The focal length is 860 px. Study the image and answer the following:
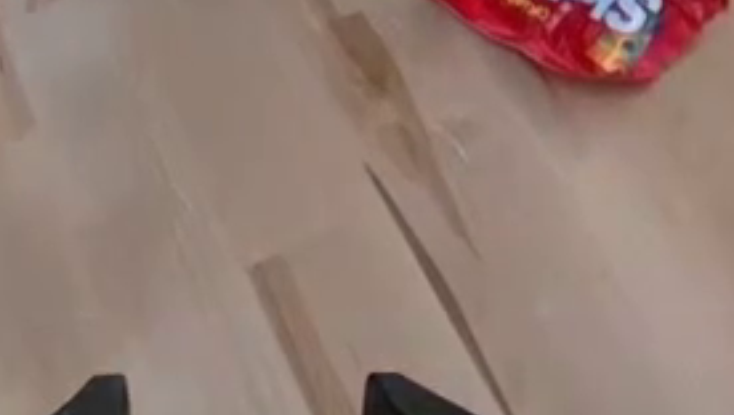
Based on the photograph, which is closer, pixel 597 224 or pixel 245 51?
pixel 597 224

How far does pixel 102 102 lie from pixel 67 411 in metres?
0.205

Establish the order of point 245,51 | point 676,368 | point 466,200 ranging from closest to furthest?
point 676,368
point 466,200
point 245,51

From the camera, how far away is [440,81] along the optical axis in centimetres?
26.7

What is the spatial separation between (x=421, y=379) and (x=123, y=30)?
154mm

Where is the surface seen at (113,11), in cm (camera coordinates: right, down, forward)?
(-8.7, -6.8, 29.3)

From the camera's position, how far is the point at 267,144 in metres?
0.264

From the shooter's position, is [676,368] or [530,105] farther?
[530,105]

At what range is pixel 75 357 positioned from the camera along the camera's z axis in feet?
0.786

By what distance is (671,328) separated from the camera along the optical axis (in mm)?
229

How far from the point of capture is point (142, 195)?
0.260 meters

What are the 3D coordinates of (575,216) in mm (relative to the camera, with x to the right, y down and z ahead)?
(53, 3, 245)

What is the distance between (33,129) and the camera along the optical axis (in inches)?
10.86

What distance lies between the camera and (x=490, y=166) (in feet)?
0.831

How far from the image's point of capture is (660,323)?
0.230 metres

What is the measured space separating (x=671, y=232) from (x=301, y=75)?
112 millimetres

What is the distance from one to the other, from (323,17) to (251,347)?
109 millimetres

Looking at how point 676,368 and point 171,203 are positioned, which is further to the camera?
point 171,203

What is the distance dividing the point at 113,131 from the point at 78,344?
71 millimetres

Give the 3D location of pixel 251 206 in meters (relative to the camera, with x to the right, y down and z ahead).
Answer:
(-0.034, -0.001, 0.255)

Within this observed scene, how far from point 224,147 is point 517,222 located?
8.8 centimetres

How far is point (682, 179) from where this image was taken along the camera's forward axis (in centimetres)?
24.6

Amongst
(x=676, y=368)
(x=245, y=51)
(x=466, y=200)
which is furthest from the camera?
(x=245, y=51)
